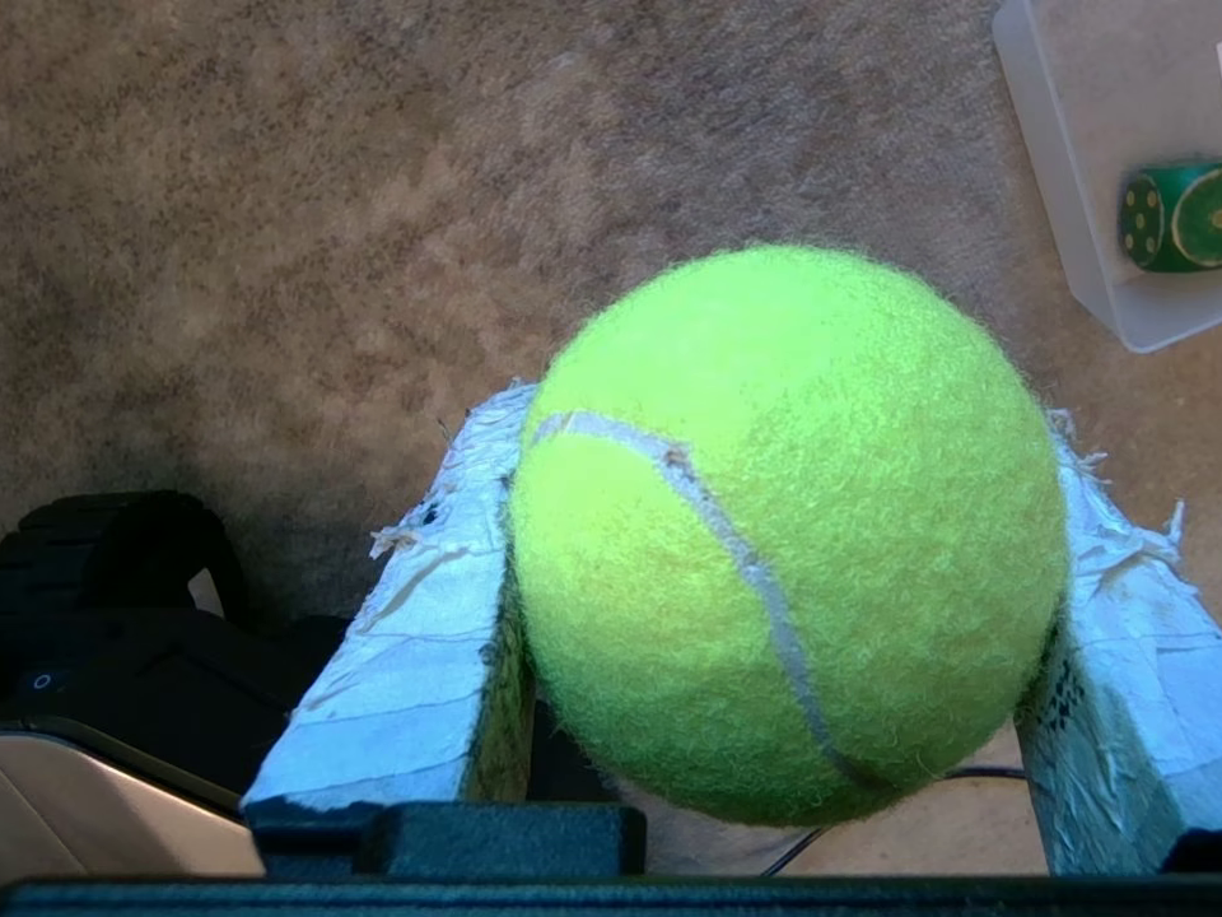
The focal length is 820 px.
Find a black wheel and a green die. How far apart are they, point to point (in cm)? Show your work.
Black wheel: at (108, 549), depth ≈ 40.4 cm
Green die: at (1194, 208), depth ≈ 38.1 cm
Difference in the image plane ≈ 55.0 cm
Depth difference = 40.4 − 38.1 = 2.3 cm
Straight-line distance = √(difference in the image plane² + depth difference²) = √(55.0² + 2.3²) = 55.0 cm
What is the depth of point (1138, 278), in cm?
43.3
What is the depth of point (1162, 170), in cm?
39.1
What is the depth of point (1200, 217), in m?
0.382
